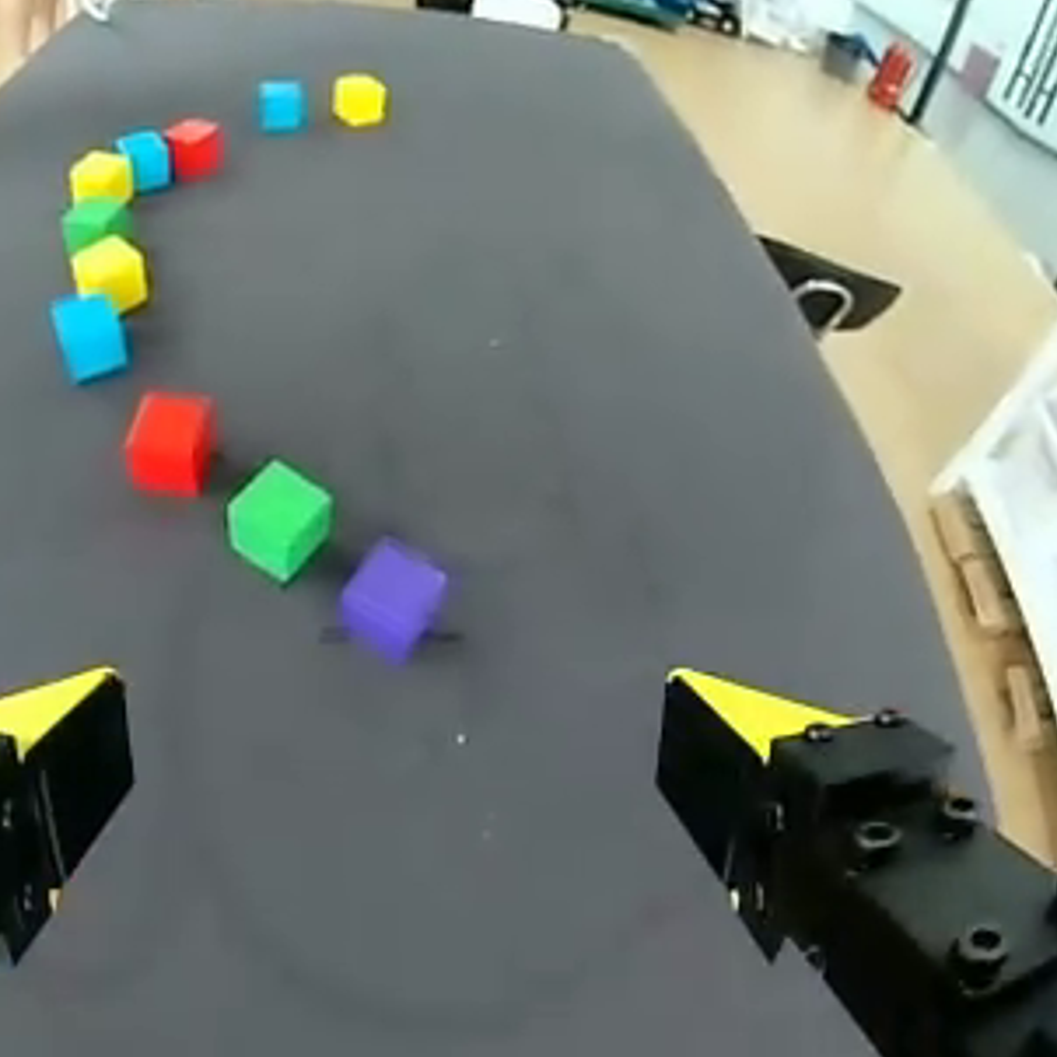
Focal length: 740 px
[request] Considering only horizontal position, should the red cube at [169, 439] be moved right or left to be centred in the frame?
Options: right | left
[reply] right
[request] Assuming the yellow cube at [106, 271] stays put, should the purple cube at [393, 596] be carried down or up in the picture to reach it?
Options: up | down
[reply] up
[request] Looking at this image, is the purple cube at [393, 596] too wide for a gripper whose fingers open to 7.5 cm?
Options: Yes | No
[reply] No
[request] Which horizontal direction in the frame leads the purple cube at [393, 596] to the yellow cube at [106, 271]?
Options: left | right
[reply] left
[request] From the camera's view, to reach the green cube at [278, 519], which way must the yellow cube at [106, 271] travel horizontally?
Options: right | left
[reply] right
[request] Which way does the yellow cube at [106, 271] have to go in the picture to reach the red cube at [169, 439]? Up or down?
Options: up | down
[reply] down
